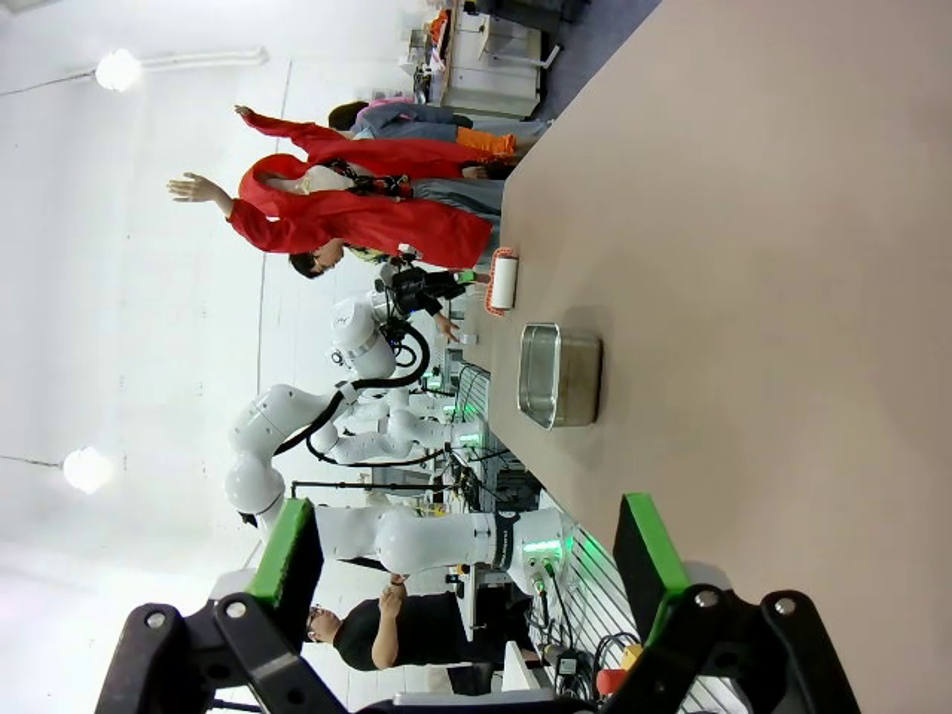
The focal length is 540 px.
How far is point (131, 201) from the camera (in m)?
4.069
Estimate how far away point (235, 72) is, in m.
4.320
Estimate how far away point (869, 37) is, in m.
0.207
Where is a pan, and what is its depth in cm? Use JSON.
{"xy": [561, 377], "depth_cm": 59.6}
